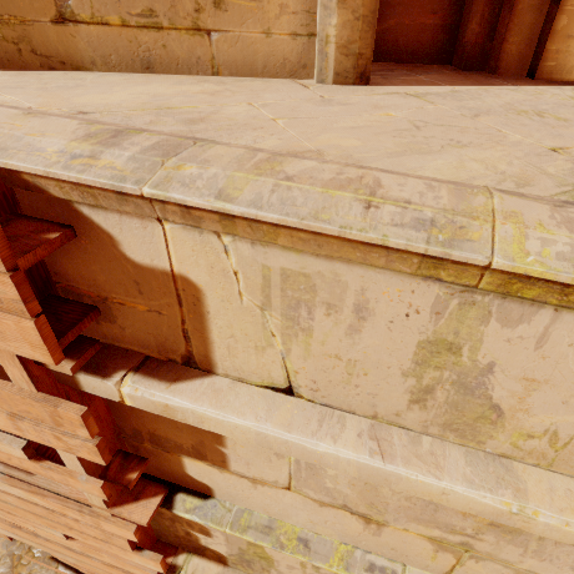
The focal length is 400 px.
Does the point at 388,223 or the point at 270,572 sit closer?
the point at 388,223

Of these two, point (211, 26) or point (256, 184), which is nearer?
point (256, 184)

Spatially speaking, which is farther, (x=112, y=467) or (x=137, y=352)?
(x=112, y=467)

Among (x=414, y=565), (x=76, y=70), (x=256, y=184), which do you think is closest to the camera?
(x=256, y=184)

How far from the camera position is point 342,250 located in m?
1.13

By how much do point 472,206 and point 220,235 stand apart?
0.77m

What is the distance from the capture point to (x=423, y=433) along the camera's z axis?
5.02 feet

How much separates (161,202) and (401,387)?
3.35 ft

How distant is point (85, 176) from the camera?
4.17ft

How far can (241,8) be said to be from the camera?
2.29 m

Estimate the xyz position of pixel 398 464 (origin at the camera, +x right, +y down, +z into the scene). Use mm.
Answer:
(419, 654, 1458)

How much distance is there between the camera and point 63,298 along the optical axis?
175 cm

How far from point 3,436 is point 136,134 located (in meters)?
1.86

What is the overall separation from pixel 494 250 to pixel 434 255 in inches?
5.8

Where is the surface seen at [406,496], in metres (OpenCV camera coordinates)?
(0.56, 0.97, 1.84)

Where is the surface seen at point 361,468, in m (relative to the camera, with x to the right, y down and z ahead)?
(0.29, 0.68, 1.51)

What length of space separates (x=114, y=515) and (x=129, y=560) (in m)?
0.77

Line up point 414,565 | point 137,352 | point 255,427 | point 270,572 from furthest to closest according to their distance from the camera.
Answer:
point 270,572 > point 414,565 > point 137,352 > point 255,427

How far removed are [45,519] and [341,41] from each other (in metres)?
3.74

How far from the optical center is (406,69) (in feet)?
9.76

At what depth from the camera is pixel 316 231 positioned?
1.08 m

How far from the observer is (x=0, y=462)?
281 centimetres

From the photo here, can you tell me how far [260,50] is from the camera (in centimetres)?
242
